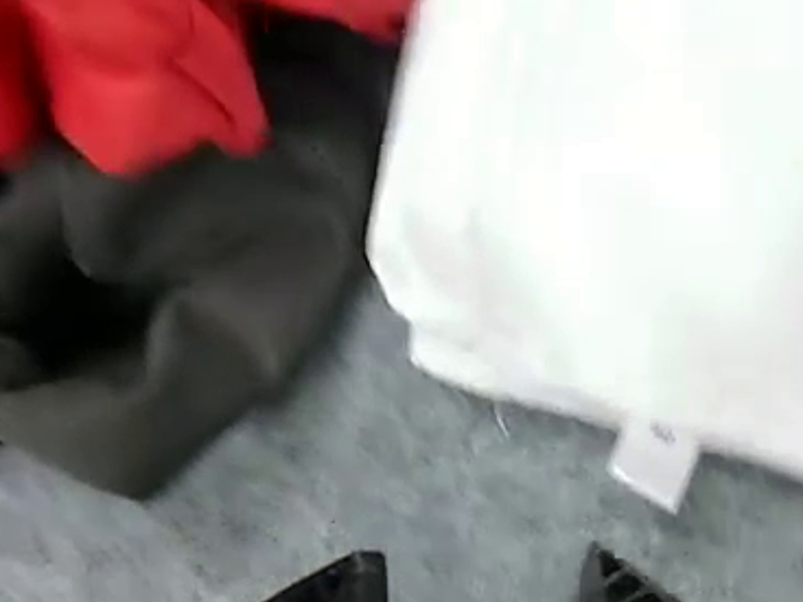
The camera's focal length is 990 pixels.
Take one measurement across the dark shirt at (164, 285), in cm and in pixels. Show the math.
Physical span ≈ 5.1 cm
Endpoints: (97, 171), (242, 416)
Span in pixels = √((242 - 97)² + (416 - 171)²) = 285 px
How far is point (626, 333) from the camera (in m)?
0.210
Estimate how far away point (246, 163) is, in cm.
18.6
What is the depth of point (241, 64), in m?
0.153
